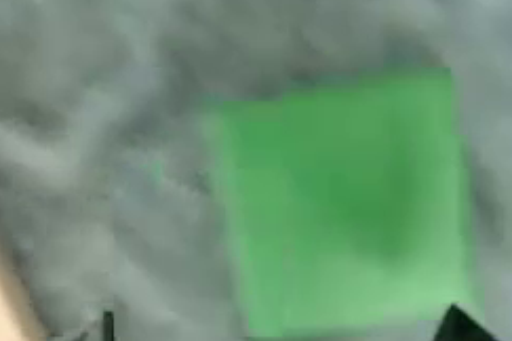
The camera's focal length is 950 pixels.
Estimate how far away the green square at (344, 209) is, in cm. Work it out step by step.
True span ≈ 3.7 cm
Opposite edges: (326, 87), (362, 327)
Apparent span = √((362 − 326)² + (327 − 87)²) = 243 px
Distance = focal length × true span ÷ apparent span = 950 × 3.7 ÷ 243 = 14.5 cm
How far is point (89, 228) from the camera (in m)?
0.15
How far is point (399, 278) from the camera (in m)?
0.14
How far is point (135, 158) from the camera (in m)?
0.15
